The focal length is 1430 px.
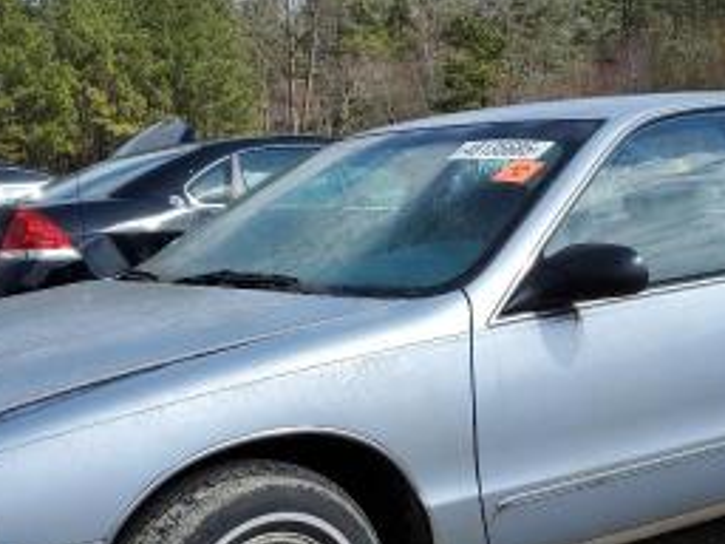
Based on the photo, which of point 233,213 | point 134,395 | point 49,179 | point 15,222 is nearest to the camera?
point 134,395

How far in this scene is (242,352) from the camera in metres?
3.25

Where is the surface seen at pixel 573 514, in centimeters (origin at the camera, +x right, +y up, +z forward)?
(55, -63, 367)

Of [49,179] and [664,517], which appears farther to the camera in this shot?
[49,179]

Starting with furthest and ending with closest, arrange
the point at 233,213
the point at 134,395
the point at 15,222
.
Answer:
the point at 15,222 > the point at 233,213 > the point at 134,395

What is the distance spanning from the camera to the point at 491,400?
3.50 metres

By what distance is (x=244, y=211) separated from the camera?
4.61 metres

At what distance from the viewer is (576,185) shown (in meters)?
3.86

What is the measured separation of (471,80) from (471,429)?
230 ft

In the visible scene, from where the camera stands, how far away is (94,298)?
4.07 meters

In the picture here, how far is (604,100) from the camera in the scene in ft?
14.5

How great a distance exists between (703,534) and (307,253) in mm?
1958

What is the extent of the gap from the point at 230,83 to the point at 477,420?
67.7 metres

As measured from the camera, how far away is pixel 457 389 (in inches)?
135

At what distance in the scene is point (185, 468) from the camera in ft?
10.0

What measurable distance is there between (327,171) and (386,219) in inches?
24.0

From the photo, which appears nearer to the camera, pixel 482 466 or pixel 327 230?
pixel 482 466

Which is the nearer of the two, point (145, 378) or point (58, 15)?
point (145, 378)

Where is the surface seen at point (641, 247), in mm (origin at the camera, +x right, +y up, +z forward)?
(770, 65, 3943)

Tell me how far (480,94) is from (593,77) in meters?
5.94

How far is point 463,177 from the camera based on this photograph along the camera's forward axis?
159 inches

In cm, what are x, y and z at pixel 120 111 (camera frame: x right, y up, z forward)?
(-1132, 744, 6784)

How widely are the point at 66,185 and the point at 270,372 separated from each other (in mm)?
6228
